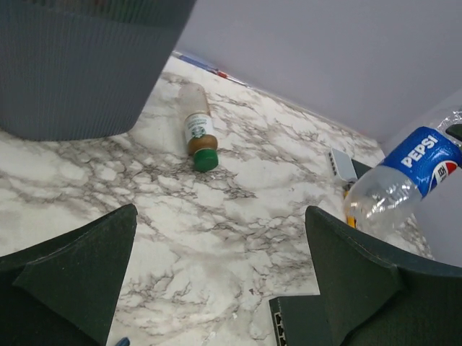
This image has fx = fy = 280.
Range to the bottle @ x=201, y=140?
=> The bottle @ x=201, y=140 sits about 46.4 cm away.
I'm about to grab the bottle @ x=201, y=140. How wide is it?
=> I'd say 5.0 cm.
